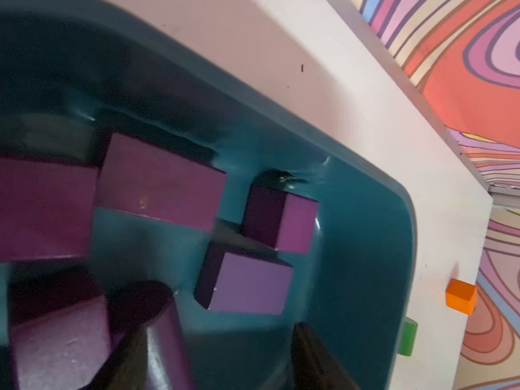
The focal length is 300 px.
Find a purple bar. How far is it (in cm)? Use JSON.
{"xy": [153, 185], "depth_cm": 12.6}
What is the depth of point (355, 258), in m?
0.200
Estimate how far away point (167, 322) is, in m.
0.120
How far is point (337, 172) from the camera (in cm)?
14.1
